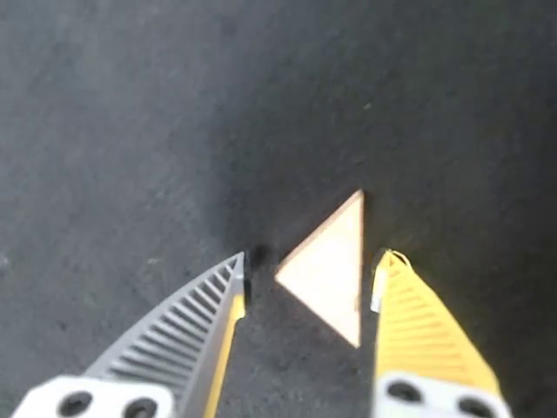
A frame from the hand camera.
How much distance separates the camera from the pale wooden triangle located at (330, 274)? (Unit: centimetres) A rough figure will do.
12

How much distance separates the camera from the point at (246, 188)? (Unit: centimetres) A rough figure will do.
12

What's the as-the-crow-flies distance from the pale wooden triangle located at (330, 274) to the black cloth located at (131, 104)? (Unit: centimetres) A rough figure will do.
8

Distance, the point at (156, 373) to the point at (538, 130)? (Unit: centimetres) A rough figure will do.
11

